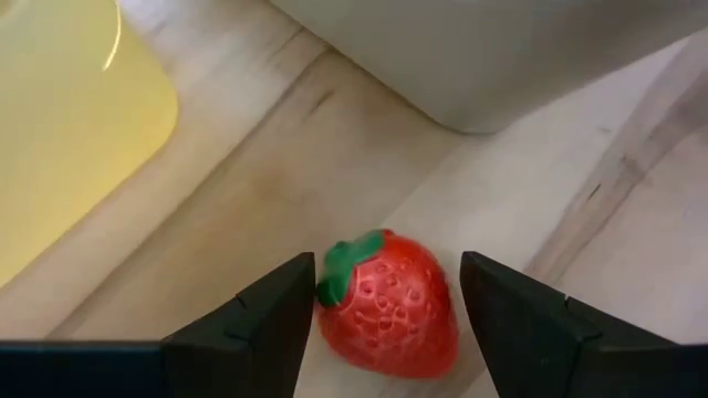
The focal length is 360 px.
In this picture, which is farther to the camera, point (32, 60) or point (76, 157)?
point (76, 157)

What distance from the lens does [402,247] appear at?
0.322 feet

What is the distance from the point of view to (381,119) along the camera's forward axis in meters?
0.123

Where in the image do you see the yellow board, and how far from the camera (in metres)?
[66, 122], 0.083 metres

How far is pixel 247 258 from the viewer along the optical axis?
0.116m

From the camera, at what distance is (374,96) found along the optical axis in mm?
124

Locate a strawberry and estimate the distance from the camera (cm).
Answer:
[389,301], 9.2 cm

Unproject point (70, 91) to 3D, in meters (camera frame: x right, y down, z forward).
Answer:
(-0.062, -0.024, 0.077)

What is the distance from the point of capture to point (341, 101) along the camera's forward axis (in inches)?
4.88

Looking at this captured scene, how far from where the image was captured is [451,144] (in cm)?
12.3

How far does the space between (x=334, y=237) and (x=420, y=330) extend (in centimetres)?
4.1

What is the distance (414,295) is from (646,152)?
3.97 inches

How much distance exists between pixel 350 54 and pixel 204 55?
5.2cm

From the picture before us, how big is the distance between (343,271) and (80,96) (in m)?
0.074

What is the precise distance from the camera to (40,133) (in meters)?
0.080

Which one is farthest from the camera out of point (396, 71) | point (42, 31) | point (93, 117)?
point (396, 71)

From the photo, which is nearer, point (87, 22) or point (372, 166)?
point (87, 22)

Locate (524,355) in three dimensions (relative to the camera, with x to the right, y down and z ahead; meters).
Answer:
(0.035, 0.032, 0.073)

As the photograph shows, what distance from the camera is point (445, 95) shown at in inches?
4.08
